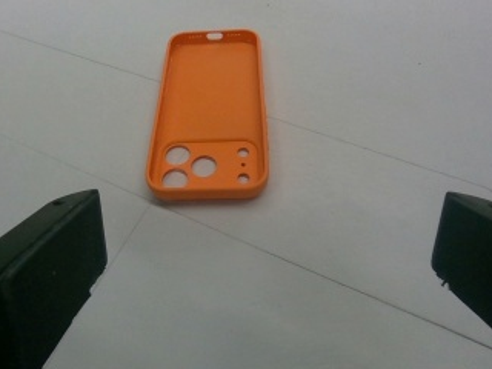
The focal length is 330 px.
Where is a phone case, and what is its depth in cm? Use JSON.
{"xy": [208, 152], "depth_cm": 22.4}
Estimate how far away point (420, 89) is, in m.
0.242
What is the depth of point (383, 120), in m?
0.230
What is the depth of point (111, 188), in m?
0.216
